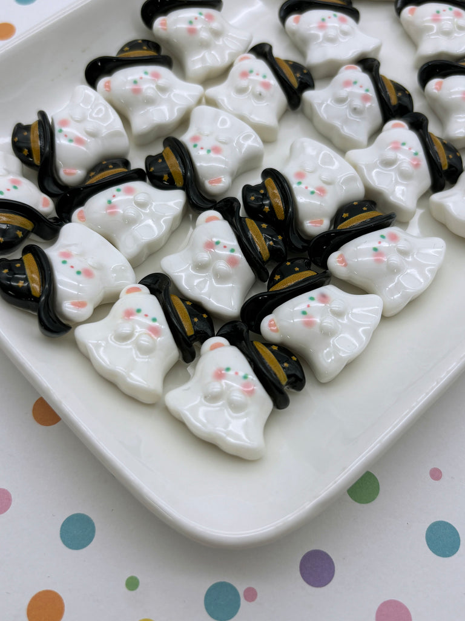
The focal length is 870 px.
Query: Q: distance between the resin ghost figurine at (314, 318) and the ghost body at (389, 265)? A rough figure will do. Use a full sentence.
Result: A string stretched from the resin ghost figurine at (314, 318) to the ghost body at (389, 265) would measure 2 centimeters.
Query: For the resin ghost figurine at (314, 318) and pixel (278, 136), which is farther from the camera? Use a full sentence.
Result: Of the resin ghost figurine at (314, 318) and pixel (278, 136), the one farther from the camera is pixel (278, 136).
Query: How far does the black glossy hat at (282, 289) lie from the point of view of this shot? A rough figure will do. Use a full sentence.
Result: From the viewpoint of this photo, the black glossy hat at (282, 289) is 15 centimeters away.
